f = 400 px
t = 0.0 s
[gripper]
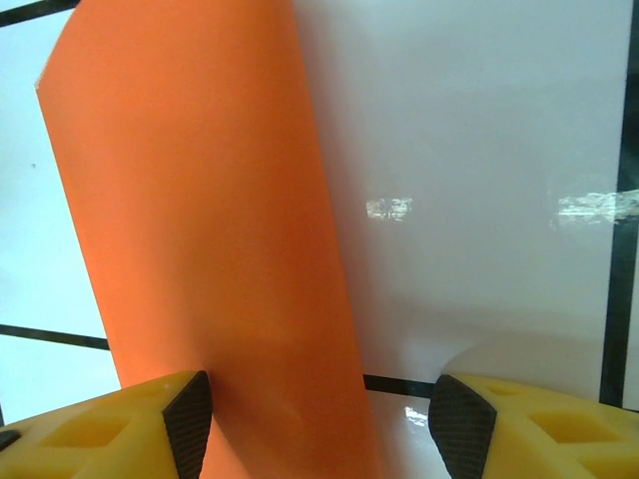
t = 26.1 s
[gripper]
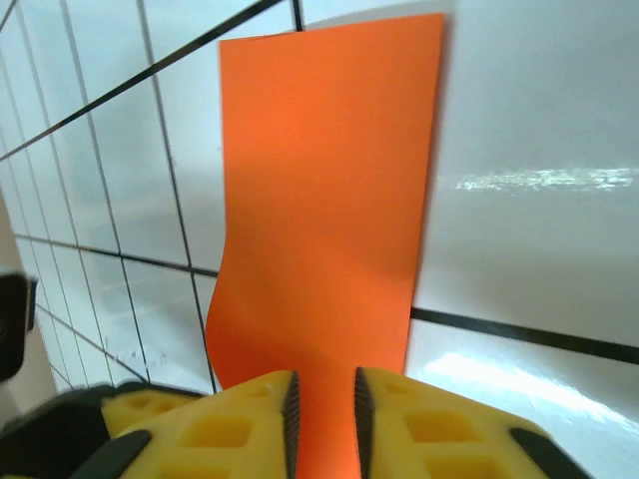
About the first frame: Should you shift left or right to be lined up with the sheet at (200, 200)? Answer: left
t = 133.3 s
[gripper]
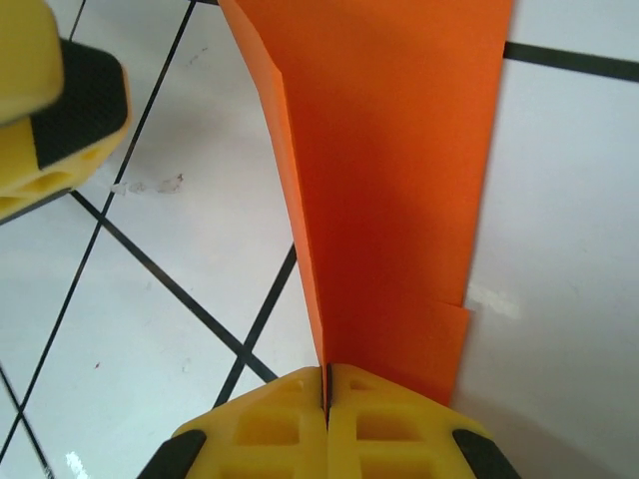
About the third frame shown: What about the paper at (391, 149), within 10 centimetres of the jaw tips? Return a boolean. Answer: true
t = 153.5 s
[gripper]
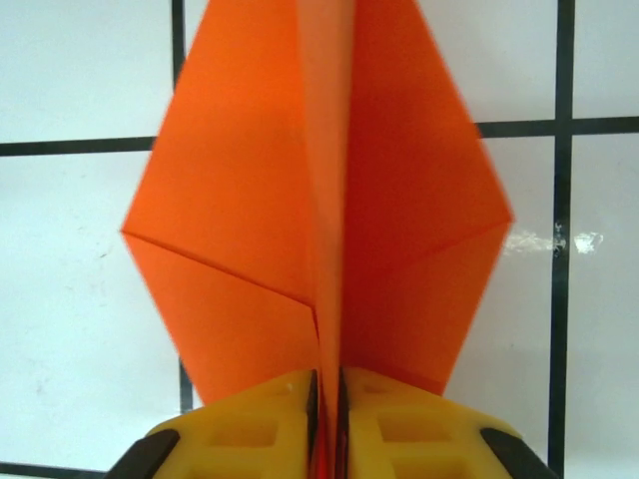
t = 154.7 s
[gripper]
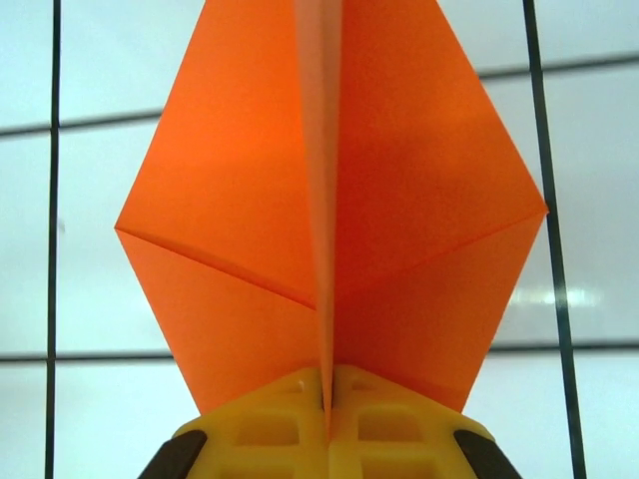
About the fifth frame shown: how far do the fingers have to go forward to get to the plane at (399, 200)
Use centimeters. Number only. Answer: 1.0
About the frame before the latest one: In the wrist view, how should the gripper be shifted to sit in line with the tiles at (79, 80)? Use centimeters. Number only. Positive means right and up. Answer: -7.3, 6.4
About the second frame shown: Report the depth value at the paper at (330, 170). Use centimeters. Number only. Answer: 12.6
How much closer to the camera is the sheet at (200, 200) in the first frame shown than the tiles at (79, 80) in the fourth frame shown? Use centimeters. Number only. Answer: 2.9
